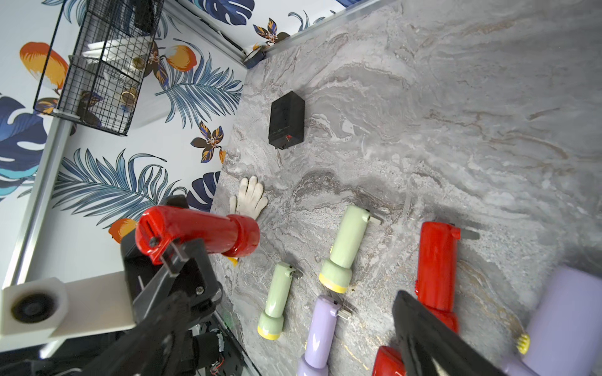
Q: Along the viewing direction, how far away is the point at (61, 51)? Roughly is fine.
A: 48 cm
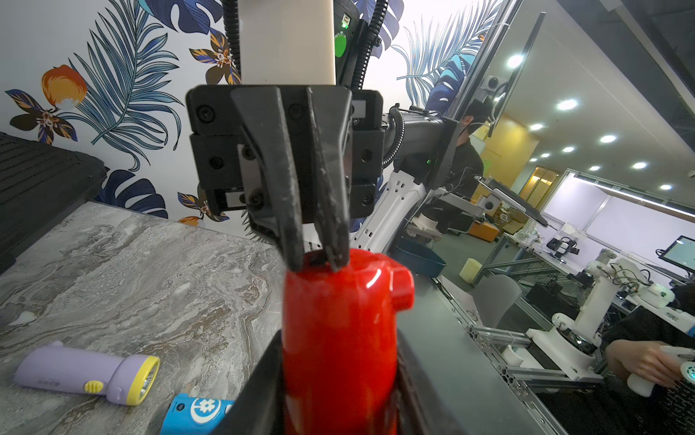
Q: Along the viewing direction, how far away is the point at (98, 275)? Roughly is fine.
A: 40 cm
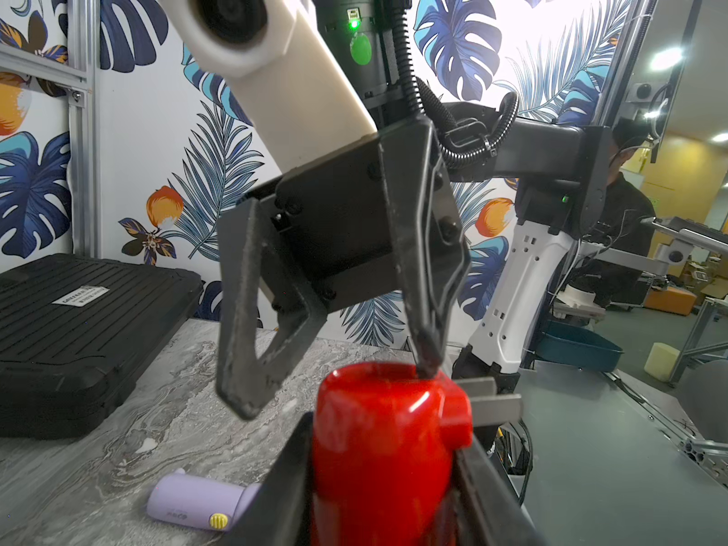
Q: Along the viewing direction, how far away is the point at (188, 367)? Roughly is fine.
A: 53 cm
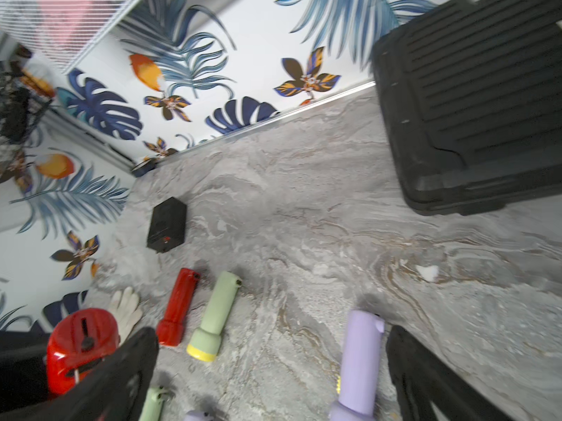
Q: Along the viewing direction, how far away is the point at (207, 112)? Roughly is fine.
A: 61 cm
